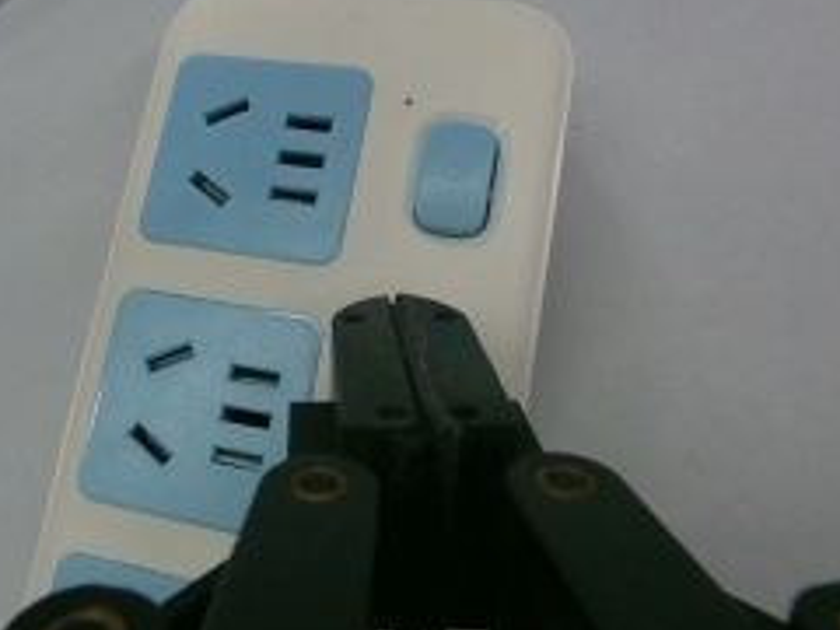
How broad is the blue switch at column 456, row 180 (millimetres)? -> 12mm.
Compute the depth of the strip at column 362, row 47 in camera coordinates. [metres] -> 0.125m.
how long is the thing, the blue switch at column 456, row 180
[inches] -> 0.7in.
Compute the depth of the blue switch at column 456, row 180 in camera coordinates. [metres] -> 0.116m.
